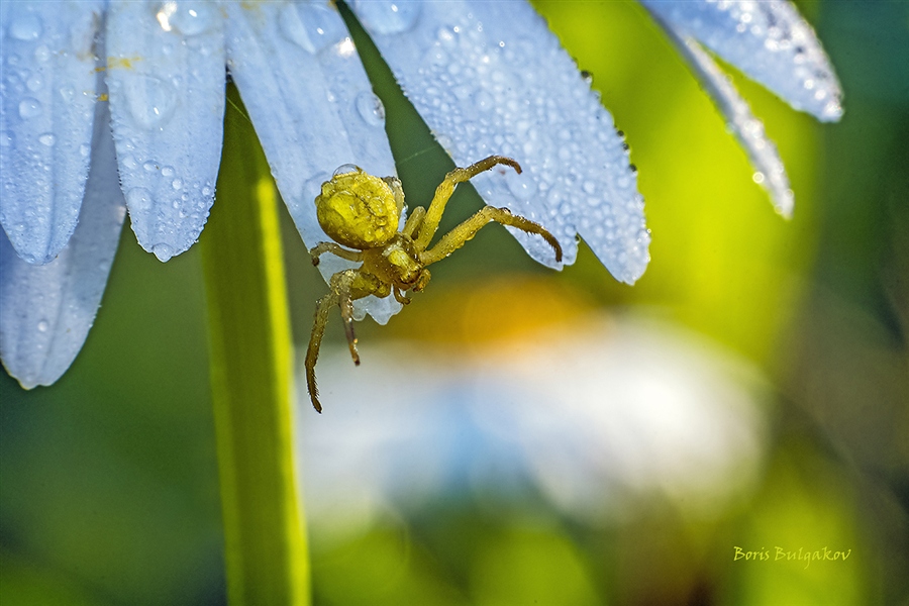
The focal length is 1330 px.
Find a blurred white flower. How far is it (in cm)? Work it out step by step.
Pixel: (536, 425)
Opposite edges: (298, 437), (763, 413)
Size in pixels = √((763 - 298)² + (437 - 413)²) = 466 px
Real size ≈ 3.8 cm
Distance = focal length · real size / size in pixels = 1330 · 3.8 / 466 = 10.8 cm
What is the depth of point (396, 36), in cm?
8.2
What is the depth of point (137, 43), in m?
0.078
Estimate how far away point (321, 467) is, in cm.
10.4
